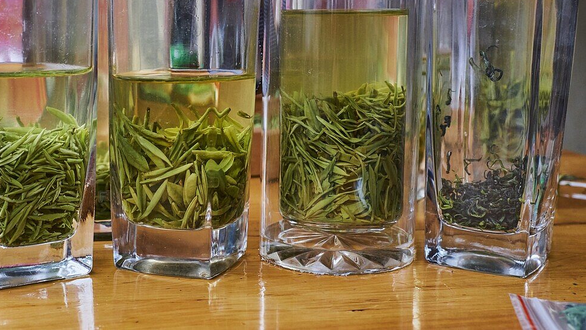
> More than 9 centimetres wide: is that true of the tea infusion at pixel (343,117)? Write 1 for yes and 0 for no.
0
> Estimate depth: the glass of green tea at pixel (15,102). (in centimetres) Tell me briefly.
Depth: 43.5 centimetres.
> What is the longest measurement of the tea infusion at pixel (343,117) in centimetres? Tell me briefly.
Looks like 9.1 centimetres.
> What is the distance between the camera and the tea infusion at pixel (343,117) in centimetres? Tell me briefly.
Roughly 46.3 centimetres from the viewpoint.
